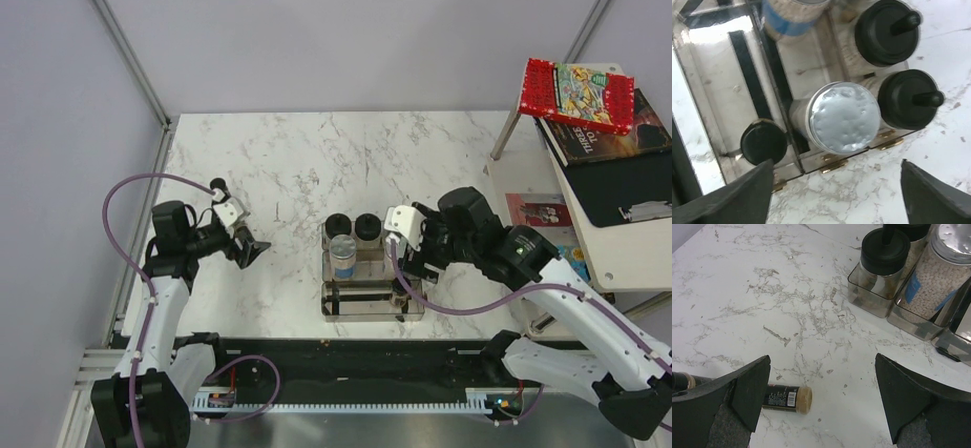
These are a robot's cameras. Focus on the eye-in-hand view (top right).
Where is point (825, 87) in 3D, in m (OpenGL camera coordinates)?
(0.003, 0.018, -0.209)

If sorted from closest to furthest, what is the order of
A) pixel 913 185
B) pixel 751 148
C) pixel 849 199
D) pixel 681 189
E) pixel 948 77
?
pixel 913 185, pixel 751 148, pixel 681 189, pixel 849 199, pixel 948 77

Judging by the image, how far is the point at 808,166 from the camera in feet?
1.16

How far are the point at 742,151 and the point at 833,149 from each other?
0.08 meters

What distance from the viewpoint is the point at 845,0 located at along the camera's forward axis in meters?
0.28

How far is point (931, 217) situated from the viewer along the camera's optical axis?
9.4cm

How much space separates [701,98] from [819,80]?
5.73 inches

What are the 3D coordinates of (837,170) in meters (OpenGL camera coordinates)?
(0.022, -0.082, -0.363)

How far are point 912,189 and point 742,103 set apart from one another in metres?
0.26

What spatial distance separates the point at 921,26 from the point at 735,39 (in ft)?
0.85

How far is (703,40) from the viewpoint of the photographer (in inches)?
12.75

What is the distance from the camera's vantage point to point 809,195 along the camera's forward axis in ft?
1.17

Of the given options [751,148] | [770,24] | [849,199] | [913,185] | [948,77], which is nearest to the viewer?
[913,185]

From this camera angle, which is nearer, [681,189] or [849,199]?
[681,189]

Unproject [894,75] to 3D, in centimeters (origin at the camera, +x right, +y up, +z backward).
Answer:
(7.3, 3.6, -26.2)

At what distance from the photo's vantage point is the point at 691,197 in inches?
12.83

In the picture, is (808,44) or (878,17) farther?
(808,44)

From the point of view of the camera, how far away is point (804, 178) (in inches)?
13.92

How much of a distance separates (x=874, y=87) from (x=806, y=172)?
0.475ft

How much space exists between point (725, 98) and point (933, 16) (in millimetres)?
316

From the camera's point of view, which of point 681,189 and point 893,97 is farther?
point 681,189

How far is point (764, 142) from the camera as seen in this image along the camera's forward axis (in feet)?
0.77

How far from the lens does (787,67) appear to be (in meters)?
0.34
